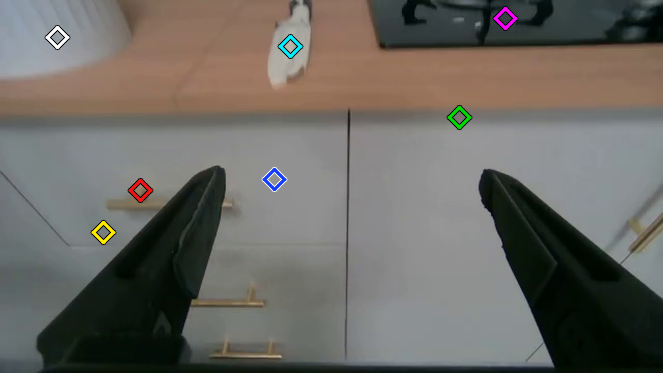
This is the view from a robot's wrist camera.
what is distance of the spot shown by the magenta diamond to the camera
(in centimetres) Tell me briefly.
About 42.2 cm from the camera.
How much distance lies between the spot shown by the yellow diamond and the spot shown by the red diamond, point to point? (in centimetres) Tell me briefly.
Roughly 12.7 cm in a straight line.
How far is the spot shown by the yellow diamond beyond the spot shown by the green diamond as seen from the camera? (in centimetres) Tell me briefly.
By about 14.0 cm.
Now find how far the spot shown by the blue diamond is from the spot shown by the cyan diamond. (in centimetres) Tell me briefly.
About 14.6 cm.
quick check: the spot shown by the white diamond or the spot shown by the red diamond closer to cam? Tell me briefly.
The spot shown by the white diamond.
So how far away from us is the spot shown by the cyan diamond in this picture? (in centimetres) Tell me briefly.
Somewhere near 33.5 cm.
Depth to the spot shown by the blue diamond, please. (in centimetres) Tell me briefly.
Somewhere near 39.2 cm.
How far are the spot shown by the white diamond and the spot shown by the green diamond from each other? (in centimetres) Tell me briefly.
Somewhere around 39.6 cm.
